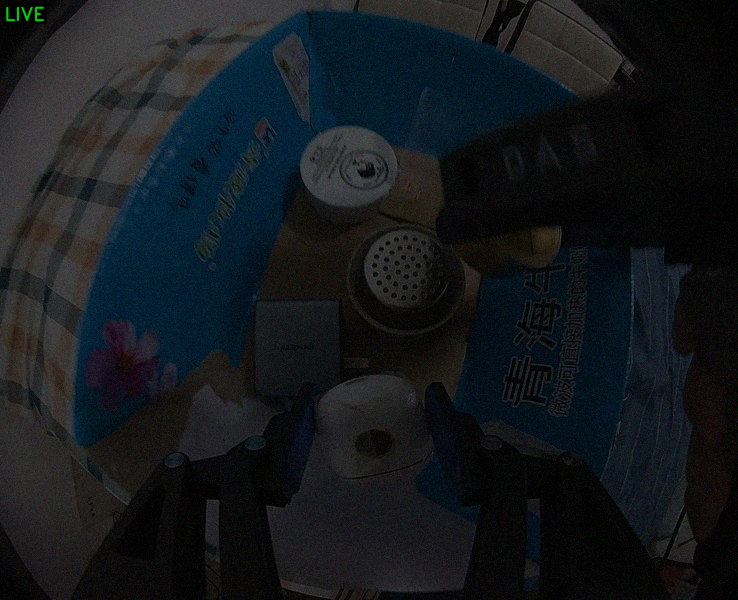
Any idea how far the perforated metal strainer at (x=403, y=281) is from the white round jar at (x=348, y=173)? Roughly 9.0 cm.
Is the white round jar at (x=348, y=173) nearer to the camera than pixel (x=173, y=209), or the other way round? Pixel (x=173, y=209) is closer to the camera.
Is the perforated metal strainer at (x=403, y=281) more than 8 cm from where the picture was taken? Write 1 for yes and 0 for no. 1
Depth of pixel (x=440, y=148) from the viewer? It's about 22.0 cm away.
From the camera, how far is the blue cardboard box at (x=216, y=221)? Somewhere near 14.7 cm.
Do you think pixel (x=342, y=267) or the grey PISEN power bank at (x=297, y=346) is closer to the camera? The grey PISEN power bank at (x=297, y=346) is the nearer one.
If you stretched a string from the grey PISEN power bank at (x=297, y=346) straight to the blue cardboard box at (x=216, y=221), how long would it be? Roughly 9.3 cm.
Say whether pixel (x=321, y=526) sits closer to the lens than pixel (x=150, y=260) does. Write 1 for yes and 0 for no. 0
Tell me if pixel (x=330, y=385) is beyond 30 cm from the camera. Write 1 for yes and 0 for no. 0
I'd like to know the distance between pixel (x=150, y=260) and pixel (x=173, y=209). My estimate is 2.9 cm.
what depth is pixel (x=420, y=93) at About 18.2 cm.
